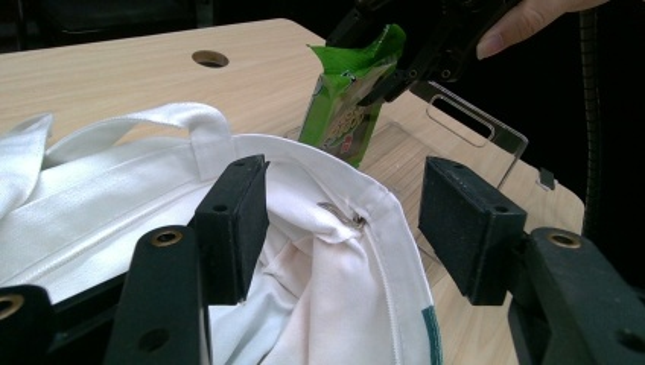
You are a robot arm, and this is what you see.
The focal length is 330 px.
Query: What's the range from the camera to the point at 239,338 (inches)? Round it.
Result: It's roughly 8in from the lens.
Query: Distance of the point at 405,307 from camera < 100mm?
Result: no
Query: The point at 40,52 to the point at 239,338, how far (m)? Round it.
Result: It's about 0.39m.
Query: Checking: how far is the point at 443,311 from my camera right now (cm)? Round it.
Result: Depth: 28cm.
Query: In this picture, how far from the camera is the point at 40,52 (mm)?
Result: Estimated at 363mm.
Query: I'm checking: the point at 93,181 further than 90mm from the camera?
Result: yes
